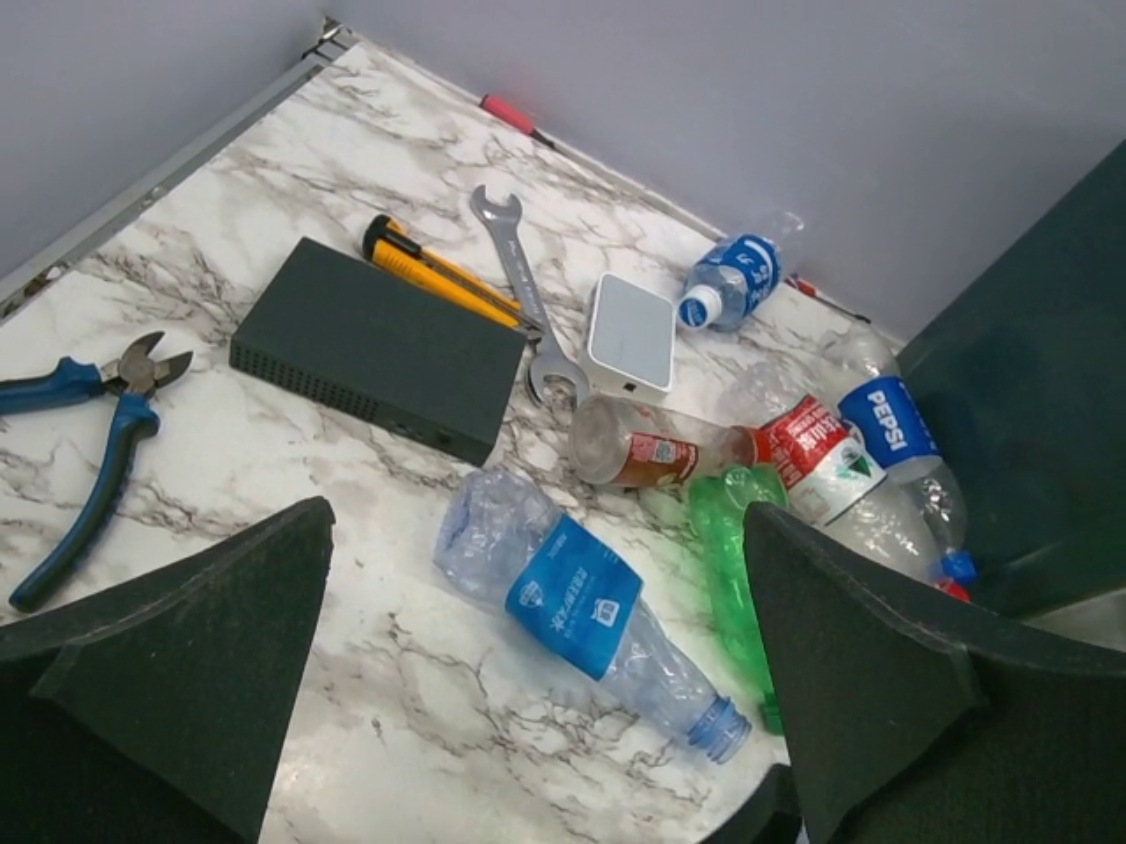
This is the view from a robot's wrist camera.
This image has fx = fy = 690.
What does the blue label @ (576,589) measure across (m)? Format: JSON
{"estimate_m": 0.059}
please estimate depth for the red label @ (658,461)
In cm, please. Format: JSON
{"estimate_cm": 42.3}
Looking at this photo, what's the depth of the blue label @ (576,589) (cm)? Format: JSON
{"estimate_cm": 36.7}
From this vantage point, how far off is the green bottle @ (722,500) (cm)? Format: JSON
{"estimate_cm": 42.1}
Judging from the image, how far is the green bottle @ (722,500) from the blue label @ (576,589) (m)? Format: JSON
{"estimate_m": 0.113}
